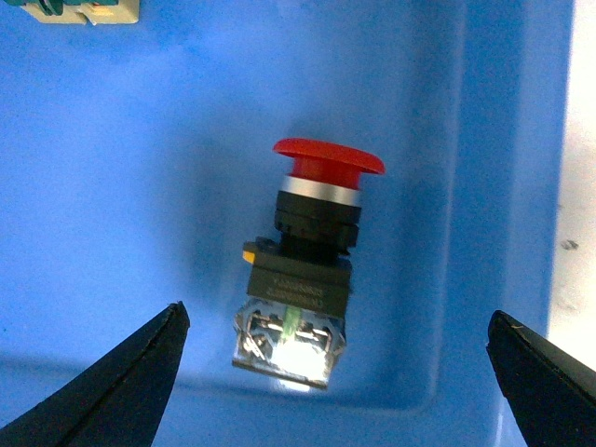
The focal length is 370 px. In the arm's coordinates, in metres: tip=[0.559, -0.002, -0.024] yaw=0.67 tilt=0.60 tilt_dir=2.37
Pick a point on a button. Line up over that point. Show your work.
Button: pixel (302, 271)
Where the gripper would land: (329, 300)
Gap right in the picture ≈ -0.008 m
Gap up in the picture ≈ 0.009 m
Picture right, in the arm's axes = (cos(yaw), sin(yaw)) = (cos(0.67), sin(0.67)) = (0.784, 0.621)
Picture up, in the arm's axes = (-sin(yaw), cos(yaw)) = (-0.621, 0.784)
Move = gap right × picture right + gap up × picture up = -0.008 × (0.784, 0.621) + 0.009 × (-0.621, 0.784) = (-0.012, 0.002) m
Goal = tip + move = (0.559, -0.002) + (-0.012, 0.002) = (0.547, 0.000) m
Distance to move = √((-0.012)² + 0.002²) = 0.012 m
Already lined up (within 0.02 m)? 0.012 < 0.02, so yes
